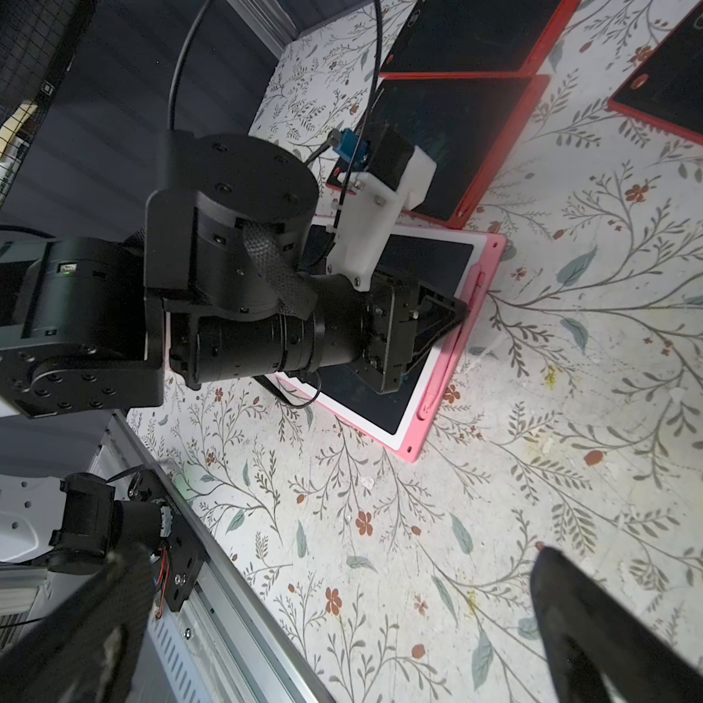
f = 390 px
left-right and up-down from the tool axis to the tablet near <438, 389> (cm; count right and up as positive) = (+7.3, -8.3)
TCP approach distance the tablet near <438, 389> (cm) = 20.5
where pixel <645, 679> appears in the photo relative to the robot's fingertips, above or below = below
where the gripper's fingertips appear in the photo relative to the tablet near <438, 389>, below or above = below
